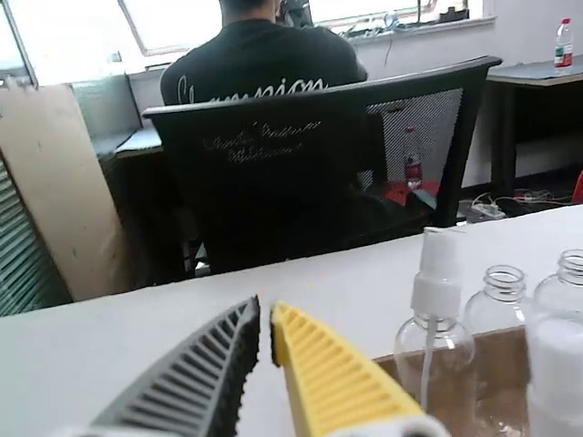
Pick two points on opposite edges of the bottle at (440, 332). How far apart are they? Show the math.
Actual size ≈ 3.4 cm
Edges: (398, 334), (467, 331)
Size in the image = √((467 - 398)² + (334 - 331)²) = 69 px
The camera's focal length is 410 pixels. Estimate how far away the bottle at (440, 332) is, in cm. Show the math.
Distance = focal length × actual size / size in the image = 410 × 3.4 / 69 = 20.2 cm
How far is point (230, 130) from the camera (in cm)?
60.3
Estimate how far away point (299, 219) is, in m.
0.718
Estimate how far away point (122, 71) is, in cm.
196.2
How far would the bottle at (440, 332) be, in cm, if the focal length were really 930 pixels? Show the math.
Distance = focal length × actual size / size in the image = 930 × 3.4 / 69 = 45.8 cm
